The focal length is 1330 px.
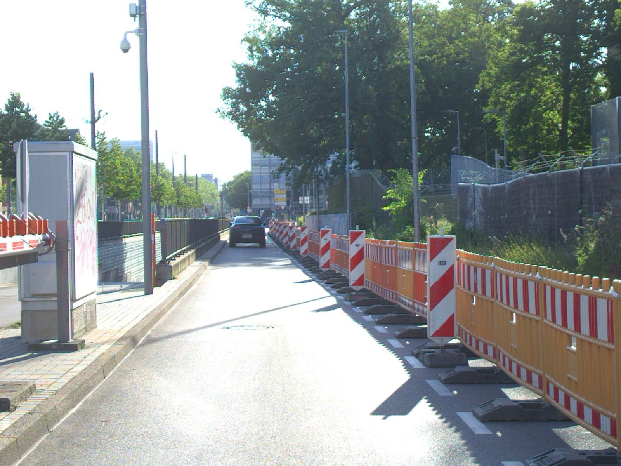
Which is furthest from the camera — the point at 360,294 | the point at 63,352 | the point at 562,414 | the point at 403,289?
the point at 360,294

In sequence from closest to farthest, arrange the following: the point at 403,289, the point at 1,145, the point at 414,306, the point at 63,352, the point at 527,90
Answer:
the point at 63,352, the point at 414,306, the point at 403,289, the point at 1,145, the point at 527,90

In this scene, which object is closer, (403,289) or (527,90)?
(403,289)

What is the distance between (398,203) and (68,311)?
47938 mm

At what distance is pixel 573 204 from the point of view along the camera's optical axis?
2787 centimetres

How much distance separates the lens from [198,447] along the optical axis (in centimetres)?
880

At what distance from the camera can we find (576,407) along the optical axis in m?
8.95

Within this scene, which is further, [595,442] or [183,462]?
[595,442]

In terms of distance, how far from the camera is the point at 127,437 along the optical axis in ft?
30.4

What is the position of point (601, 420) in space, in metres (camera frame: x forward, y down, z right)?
(8.32, 1.16, 1.82)

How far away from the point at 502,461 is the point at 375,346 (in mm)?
7267

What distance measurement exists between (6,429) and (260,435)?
1764mm

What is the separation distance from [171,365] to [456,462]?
18.9ft

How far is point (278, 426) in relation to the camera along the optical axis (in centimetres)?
983

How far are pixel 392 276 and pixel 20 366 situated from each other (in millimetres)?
11391

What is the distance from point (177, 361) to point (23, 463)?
614 cm

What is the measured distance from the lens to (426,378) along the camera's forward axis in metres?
12.7

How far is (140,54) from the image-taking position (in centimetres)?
2391

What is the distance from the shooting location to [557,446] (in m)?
9.04

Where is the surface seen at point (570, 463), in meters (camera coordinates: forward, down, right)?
(7.75, 1.33, 1.51)

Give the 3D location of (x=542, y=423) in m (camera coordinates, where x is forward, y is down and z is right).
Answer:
(9.68, 1.37, 1.69)

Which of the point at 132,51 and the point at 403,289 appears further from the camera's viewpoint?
the point at 132,51

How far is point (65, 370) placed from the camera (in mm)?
12093
